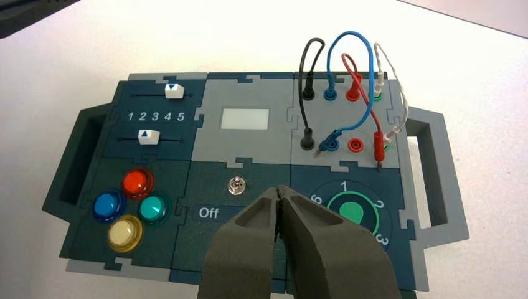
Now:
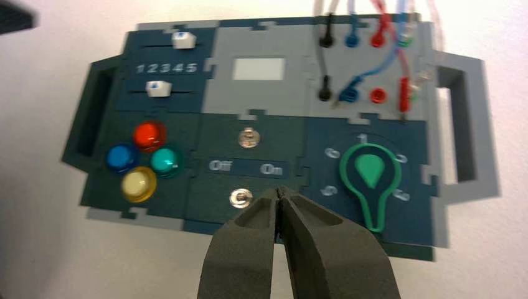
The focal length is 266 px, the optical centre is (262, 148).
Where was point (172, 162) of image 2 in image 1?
[160, 210]
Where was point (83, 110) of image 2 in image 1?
[69, 157]
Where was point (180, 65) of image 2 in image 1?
[170, 114]
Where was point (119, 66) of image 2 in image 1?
[109, 113]
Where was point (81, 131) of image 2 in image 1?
[66, 178]
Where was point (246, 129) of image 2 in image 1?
[235, 177]
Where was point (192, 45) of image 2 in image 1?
[181, 96]
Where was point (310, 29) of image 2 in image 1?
[291, 83]
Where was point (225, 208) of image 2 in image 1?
hidden
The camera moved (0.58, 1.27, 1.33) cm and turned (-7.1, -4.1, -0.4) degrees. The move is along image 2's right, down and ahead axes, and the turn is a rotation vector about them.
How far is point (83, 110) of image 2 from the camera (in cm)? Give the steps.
In image 1: (69, 157)
Lens distortion: small
Corrected for the turn = (69, 157) rotated by (7.1, 4.1, 0.4) degrees = (96, 123)
Parallax in x = 96 - 83 = 13 px
Pixels from centre = 96 - 262 = -166 px
Depth = (focal length * move right - pixels from centre * move ahead) / parallax = (266 * 0.58 - (-166) * 1.33) / 13 = (154.28 - (-220.78)) / 13 = 375.06 / 13 = 28.9 cm
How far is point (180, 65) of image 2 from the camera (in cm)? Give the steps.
In image 1: (170, 114)
Lens distortion: small
Corrected for the turn = (170, 114) rotated by (7.1, 4.1, 0.4) degrees = (189, 80)
Parallax in y = 80 - 65 = 15 px
Pixels from centre = 80 - 148 = -68 px
Depth = (focal length * move down - pixels from centre * move ahead) / parallax = (266 * 1.27 - (-68) * 1.33) / 15 = (337.82 - (-90.44)) / 15 = 428.26 / 15 = 28.6 cm
